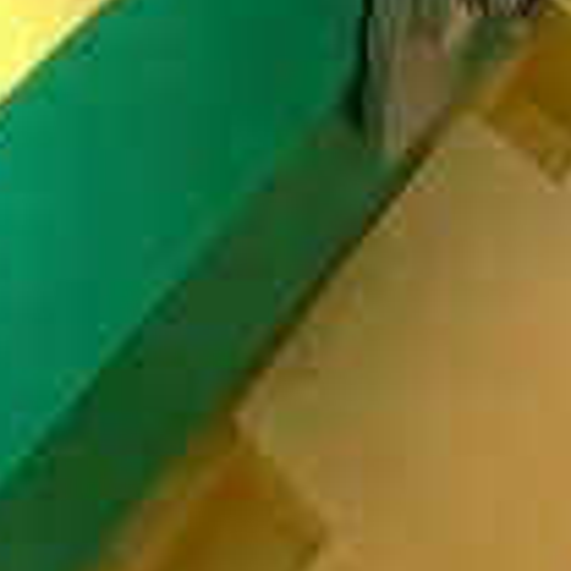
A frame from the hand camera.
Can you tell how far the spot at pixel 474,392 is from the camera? 15.2 cm
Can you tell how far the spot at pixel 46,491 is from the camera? 11.1 cm
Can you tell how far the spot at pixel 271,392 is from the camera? 15.1 cm
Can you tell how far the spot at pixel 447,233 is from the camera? 16.4 cm
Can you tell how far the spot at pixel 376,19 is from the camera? 11.7 cm
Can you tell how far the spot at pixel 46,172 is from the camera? 11.9 cm
